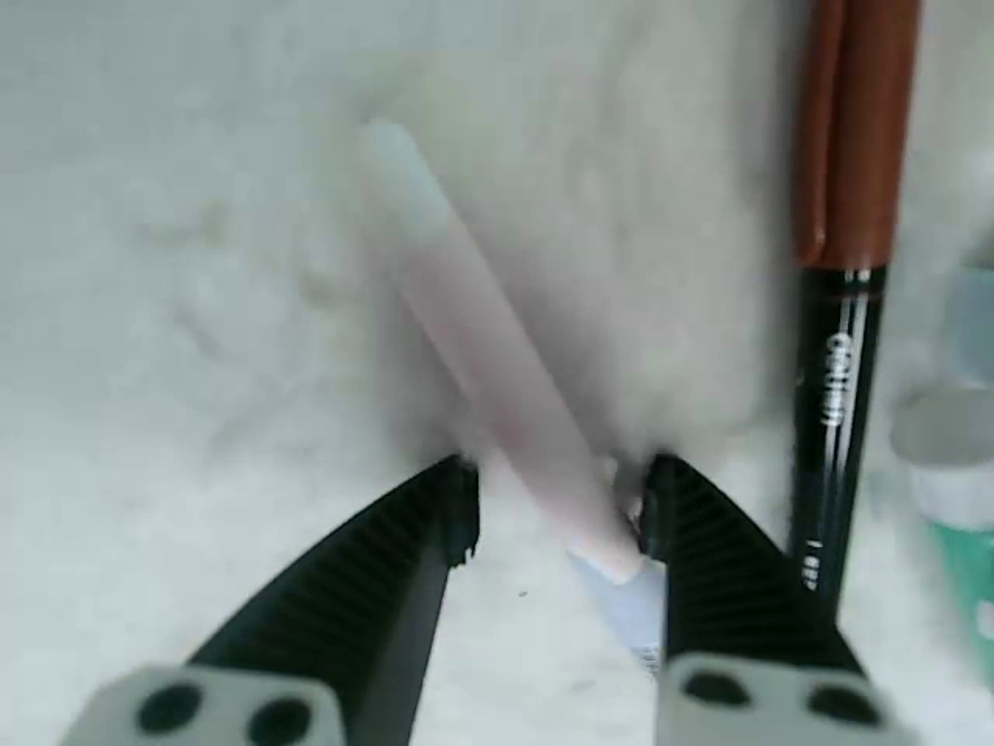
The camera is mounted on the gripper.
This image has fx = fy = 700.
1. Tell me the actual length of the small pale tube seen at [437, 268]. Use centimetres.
10.1 centimetres
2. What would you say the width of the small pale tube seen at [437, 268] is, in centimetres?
1.6 centimetres
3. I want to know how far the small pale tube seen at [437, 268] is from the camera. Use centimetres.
12.1 centimetres
